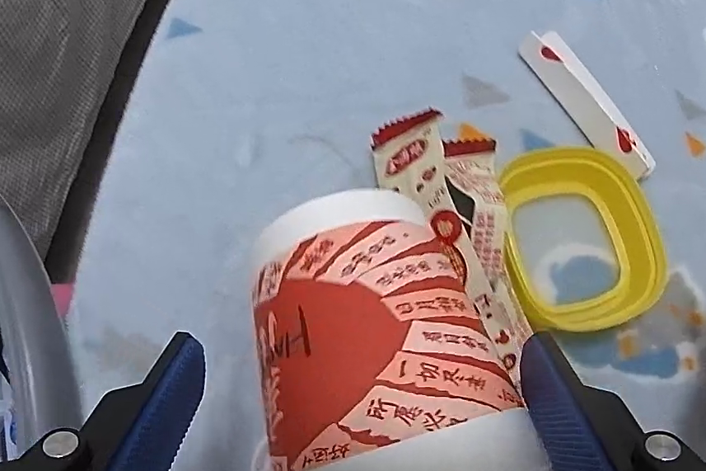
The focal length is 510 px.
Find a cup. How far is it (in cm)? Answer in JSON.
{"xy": [393, 409], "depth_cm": 9.4}
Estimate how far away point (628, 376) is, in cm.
17.4
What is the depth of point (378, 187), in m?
0.195
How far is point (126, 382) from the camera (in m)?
0.153
